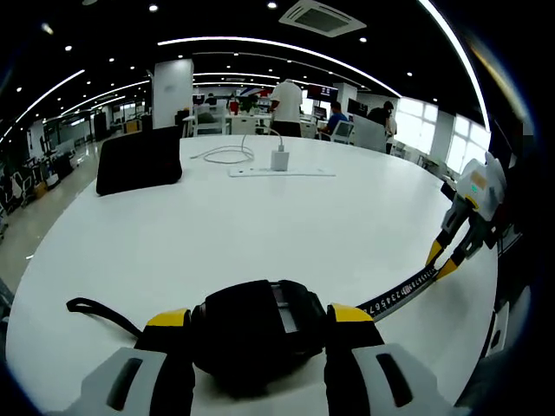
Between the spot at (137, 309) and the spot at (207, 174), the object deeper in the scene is the spot at (207, 174).
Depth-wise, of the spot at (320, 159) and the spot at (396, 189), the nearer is the spot at (396, 189).
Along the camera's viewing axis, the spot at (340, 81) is 502 centimeters out.
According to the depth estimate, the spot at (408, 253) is 24 centimeters from the camera.
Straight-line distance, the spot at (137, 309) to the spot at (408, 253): 39 centimeters.
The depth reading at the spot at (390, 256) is 23 centimeters.
